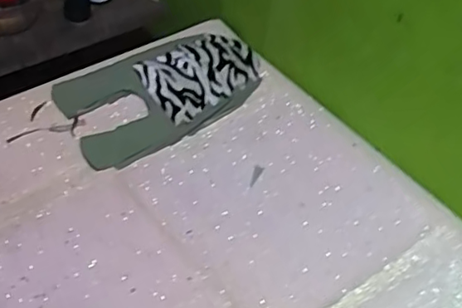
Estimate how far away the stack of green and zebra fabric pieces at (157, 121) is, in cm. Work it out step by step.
Opposite edges: (82, 156), (259, 75)
True size: about 25.3 cm
Size in the image = sqrt((259 - 82)^2 + (156 - 75)^2) = 195 px
Focal length: about 590 px
Depth = focal length * true size / size in the image = 590 * 25.3 / 195 = 76.5 cm
